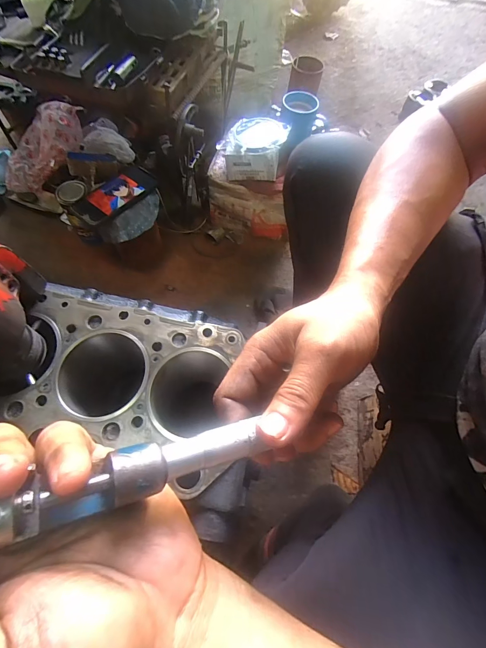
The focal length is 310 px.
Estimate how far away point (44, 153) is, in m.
0.77
